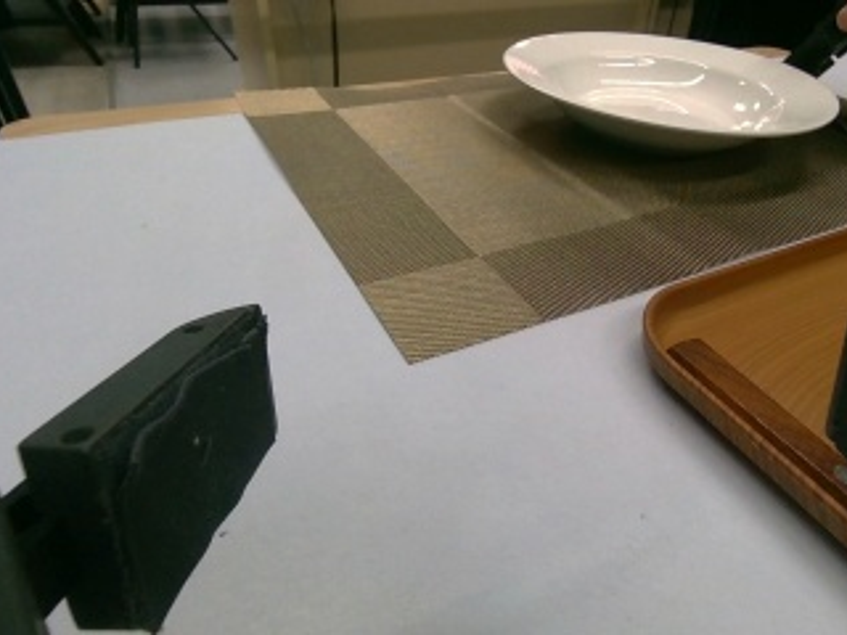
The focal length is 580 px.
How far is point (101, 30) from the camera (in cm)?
301.6
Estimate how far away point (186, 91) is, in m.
2.392
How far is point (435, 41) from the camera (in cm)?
153.5
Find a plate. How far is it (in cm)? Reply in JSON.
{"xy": [668, 85], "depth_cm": 43.5}
